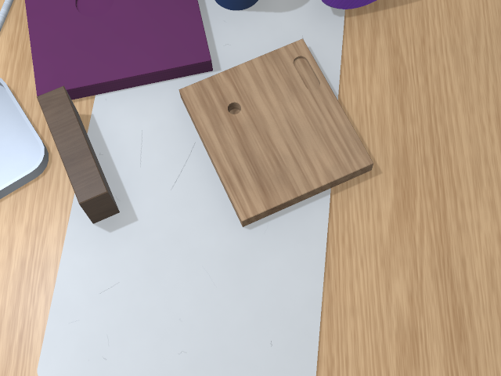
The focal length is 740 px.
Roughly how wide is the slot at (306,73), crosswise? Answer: ~1.4cm.
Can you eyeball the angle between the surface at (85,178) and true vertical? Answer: ~90 degrees.
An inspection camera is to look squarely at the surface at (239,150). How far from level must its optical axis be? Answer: ~90 degrees.
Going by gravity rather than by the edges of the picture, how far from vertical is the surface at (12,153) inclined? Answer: ~90 degrees.
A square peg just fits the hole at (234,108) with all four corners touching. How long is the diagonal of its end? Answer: ~1.2cm.
